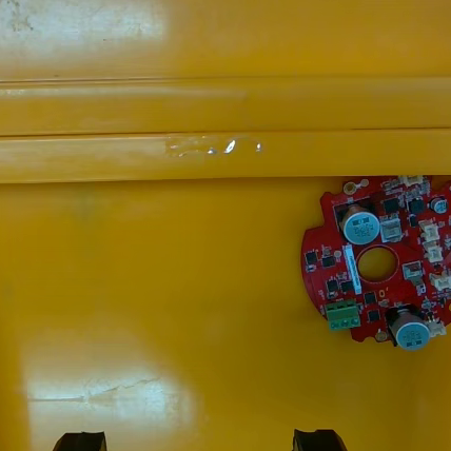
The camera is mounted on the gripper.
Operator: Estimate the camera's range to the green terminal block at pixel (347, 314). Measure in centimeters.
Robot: Depth: 21.2 centimeters.
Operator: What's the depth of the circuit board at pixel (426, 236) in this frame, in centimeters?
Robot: Somewhere near 19.4 centimeters.
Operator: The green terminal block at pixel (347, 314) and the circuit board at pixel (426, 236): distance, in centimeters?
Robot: I'd say 5.4 centimeters.
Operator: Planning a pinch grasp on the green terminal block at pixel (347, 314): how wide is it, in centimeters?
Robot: I'd estimate 1.6 centimeters.
